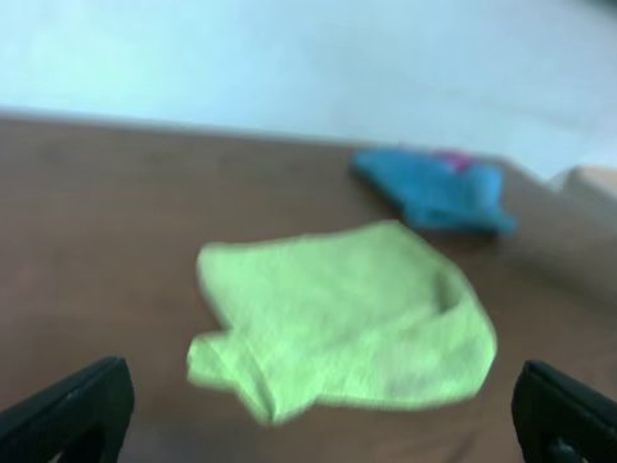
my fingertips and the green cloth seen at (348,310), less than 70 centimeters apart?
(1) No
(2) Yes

2

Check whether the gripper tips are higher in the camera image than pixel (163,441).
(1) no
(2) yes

2

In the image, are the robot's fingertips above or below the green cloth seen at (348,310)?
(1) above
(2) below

2

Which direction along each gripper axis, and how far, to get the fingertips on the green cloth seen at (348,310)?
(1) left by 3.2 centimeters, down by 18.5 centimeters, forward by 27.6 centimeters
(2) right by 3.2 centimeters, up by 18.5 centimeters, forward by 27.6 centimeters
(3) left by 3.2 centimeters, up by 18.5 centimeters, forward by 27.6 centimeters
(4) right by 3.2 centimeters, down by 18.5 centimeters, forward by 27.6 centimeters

4

